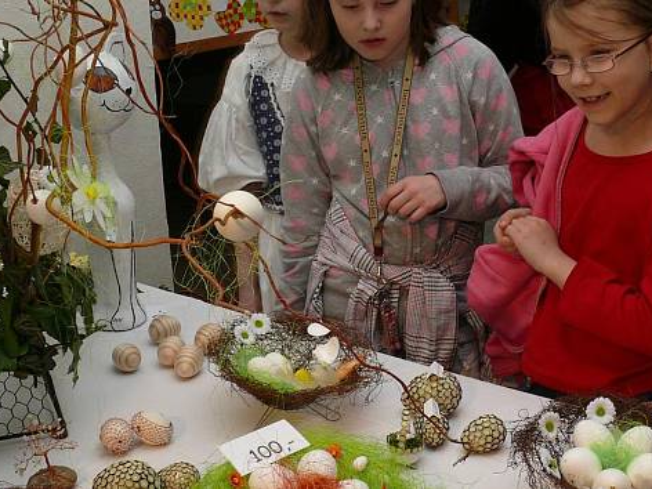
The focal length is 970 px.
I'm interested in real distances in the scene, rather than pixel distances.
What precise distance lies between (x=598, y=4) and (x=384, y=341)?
2.23 ft

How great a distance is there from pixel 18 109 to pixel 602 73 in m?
1.34

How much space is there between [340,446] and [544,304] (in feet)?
1.41

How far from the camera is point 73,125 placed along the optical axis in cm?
164

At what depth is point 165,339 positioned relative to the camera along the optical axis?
1.53 metres

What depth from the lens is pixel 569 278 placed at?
133 centimetres

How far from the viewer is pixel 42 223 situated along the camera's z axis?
1.11m

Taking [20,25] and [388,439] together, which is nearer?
[388,439]

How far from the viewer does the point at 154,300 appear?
1744mm

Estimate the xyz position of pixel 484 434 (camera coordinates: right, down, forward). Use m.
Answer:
(0.20, 0.24, 1.21)

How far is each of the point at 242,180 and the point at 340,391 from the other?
730mm

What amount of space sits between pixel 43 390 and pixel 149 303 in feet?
1.26

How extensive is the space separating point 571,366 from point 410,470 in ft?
1.15

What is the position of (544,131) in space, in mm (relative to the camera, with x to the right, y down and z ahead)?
(336, -173, 1493)

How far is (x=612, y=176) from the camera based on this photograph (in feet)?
4.41

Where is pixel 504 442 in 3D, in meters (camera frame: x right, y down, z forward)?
(0.23, 0.25, 1.24)

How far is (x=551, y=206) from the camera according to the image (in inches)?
56.2

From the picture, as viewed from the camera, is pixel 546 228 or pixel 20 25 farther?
pixel 20 25

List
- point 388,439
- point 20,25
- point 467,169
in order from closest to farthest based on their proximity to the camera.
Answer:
point 388,439 → point 467,169 → point 20,25

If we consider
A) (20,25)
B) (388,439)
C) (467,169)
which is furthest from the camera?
(20,25)

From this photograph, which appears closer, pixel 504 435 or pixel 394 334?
pixel 504 435

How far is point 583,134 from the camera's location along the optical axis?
1.41m

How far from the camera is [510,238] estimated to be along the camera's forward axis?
1.45 metres
